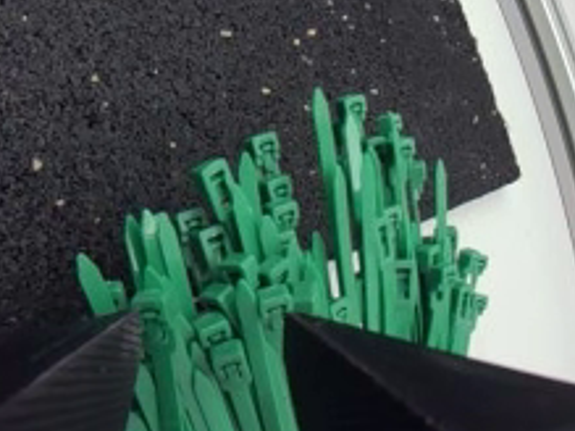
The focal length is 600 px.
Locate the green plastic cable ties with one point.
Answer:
[282, 224]

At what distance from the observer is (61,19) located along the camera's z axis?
8.39 inches

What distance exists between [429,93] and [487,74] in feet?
0.223

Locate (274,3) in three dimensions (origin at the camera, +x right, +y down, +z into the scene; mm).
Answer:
(-5, -103, 279)

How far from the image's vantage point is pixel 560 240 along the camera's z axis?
43.3 cm

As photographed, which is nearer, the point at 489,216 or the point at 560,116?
the point at 489,216

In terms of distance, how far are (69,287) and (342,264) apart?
102 millimetres

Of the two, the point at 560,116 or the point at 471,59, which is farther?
the point at 560,116

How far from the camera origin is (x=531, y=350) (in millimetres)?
387

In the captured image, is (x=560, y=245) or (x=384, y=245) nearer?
(x=384, y=245)

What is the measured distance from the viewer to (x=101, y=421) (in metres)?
0.081

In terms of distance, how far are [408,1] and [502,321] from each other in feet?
0.690

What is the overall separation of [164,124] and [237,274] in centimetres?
11.4

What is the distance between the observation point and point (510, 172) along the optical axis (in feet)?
1.225

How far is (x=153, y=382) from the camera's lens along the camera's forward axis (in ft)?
0.431

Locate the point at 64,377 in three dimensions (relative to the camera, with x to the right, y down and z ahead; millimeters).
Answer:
(-25, 19, 64)

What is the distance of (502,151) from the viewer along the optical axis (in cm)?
37.2

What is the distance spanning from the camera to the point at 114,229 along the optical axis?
21.5 cm
